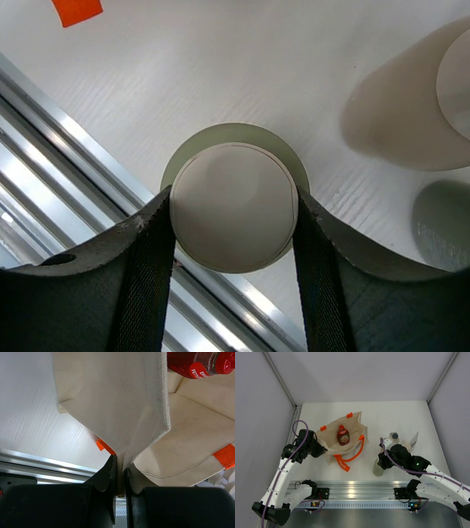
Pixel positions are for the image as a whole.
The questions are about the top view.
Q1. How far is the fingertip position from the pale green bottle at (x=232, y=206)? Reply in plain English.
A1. Straight-line range from the fingertips to the pale green bottle at (x=232, y=206): 2.3 centimetres.

